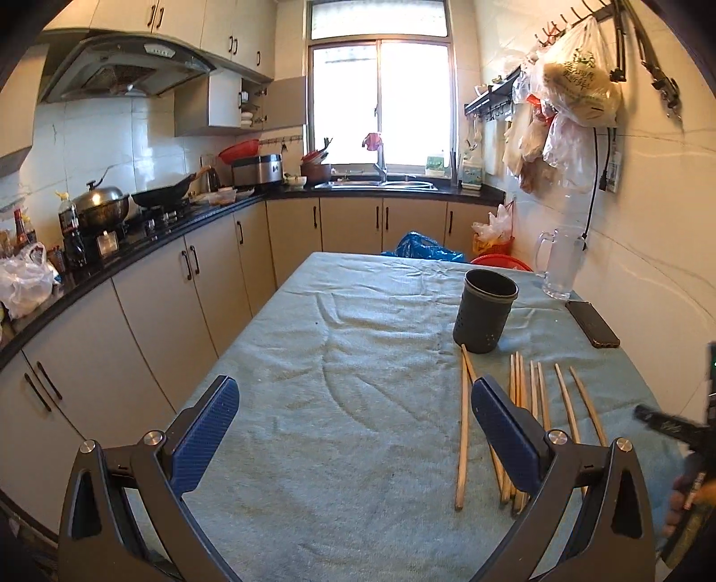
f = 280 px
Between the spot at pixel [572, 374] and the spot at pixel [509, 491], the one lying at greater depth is the spot at pixel [572, 374].
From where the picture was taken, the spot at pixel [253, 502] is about 18.4 cm away.
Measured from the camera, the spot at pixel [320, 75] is 166.3 cm away.
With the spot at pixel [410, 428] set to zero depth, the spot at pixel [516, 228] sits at 92.3 cm.
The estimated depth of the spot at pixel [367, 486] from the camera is 20.8 cm.
